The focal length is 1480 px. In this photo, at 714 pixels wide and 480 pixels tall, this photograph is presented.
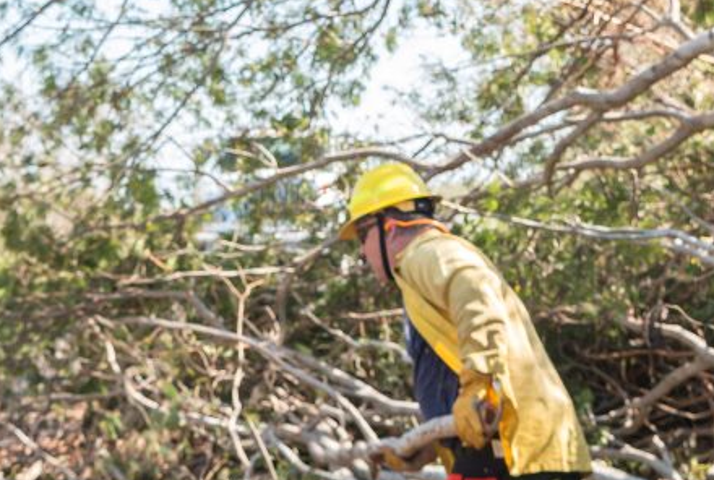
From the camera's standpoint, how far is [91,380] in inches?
311

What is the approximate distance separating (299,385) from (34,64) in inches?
87.9

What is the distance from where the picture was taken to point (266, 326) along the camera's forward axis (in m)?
8.34

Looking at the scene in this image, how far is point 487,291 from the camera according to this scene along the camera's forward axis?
451 cm

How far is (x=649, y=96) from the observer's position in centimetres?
849

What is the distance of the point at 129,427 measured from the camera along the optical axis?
7.54 meters

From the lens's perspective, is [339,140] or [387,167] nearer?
[387,167]

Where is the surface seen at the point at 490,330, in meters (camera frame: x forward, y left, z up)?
(4.42, -0.40, -0.27)

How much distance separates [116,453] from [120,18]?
226 cm

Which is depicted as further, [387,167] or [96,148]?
[96,148]

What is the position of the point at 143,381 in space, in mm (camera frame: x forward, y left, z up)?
(7634, 1110, -739)

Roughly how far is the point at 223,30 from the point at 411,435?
2.81 m

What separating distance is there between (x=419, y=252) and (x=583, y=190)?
12.7 feet

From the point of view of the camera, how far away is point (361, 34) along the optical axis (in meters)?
8.06

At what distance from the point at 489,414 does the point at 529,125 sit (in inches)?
131

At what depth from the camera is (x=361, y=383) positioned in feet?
24.7

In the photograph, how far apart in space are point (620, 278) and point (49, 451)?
10.7ft

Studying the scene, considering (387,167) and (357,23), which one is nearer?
(387,167)

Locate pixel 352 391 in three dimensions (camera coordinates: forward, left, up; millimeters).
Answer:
(7623, 22, -783)

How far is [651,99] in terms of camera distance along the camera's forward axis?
8429 mm

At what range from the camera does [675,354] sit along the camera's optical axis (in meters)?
8.16
